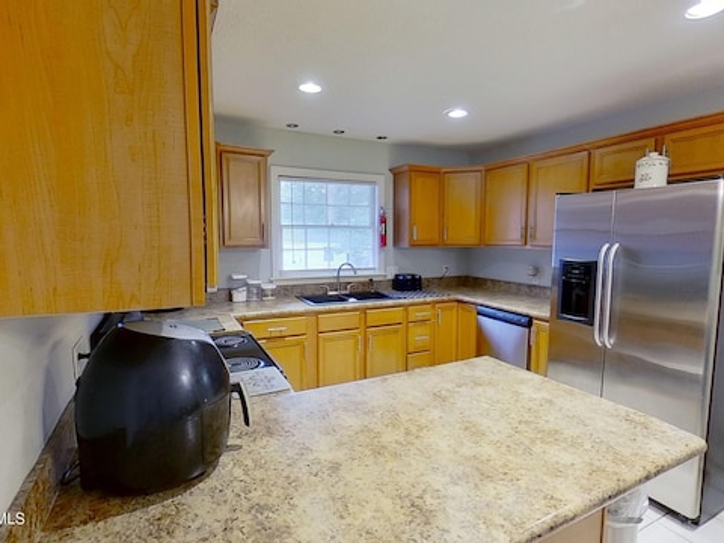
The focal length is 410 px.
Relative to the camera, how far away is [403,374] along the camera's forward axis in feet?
4.99

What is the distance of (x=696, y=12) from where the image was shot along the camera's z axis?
1540 millimetres

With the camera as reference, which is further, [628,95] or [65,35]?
[628,95]

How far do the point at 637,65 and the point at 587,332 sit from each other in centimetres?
149

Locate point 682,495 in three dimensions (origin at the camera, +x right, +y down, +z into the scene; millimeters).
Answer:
(1623, 1131, 1953)

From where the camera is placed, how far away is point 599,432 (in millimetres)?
1050

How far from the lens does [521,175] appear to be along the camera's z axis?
11.2 feet

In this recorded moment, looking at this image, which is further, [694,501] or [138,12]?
[694,501]

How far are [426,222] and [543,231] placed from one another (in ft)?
3.66

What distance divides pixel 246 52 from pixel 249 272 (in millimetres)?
1941

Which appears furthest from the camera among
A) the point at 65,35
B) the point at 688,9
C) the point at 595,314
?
the point at 595,314

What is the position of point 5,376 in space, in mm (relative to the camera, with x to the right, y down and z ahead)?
(-584, 173, 724)

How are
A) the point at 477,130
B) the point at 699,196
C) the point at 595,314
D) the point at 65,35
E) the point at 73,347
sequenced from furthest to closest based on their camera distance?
the point at 477,130 → the point at 595,314 → the point at 699,196 → the point at 73,347 → the point at 65,35

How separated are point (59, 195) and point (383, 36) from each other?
64.6 inches

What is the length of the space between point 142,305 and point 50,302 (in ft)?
0.39

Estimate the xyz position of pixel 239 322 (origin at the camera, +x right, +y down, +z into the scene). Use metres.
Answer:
(-0.84, 0.35, 2.92)

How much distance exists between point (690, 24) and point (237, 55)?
206cm

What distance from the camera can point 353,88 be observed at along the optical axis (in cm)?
252

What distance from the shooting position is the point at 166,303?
0.71 meters

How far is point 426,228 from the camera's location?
3.93 m

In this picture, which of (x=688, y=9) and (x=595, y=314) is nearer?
(x=688, y=9)

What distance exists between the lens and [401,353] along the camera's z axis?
11.6 feet

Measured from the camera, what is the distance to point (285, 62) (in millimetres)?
2193
